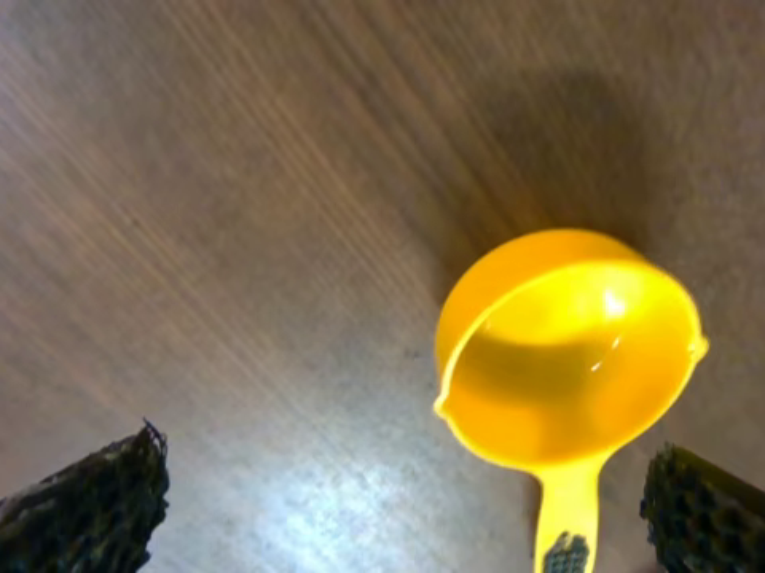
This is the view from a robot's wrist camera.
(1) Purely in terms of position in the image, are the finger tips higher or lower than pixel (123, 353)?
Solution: Lower
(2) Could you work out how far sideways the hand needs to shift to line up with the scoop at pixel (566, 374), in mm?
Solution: Right by 46 mm
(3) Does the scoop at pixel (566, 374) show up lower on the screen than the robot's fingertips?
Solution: No
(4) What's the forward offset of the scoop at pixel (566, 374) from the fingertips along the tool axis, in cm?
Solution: 5.7 cm
